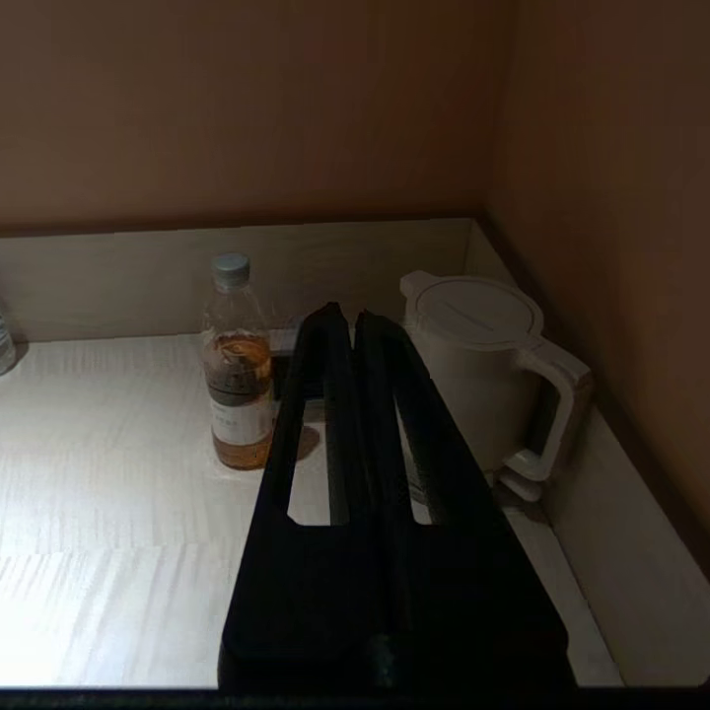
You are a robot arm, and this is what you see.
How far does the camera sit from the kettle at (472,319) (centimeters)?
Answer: 53.7 centimeters
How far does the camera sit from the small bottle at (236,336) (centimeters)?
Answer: 55.5 centimeters
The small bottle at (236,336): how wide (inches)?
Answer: 2.4 inches
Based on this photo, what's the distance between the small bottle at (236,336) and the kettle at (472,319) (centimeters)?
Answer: 20.3 centimeters
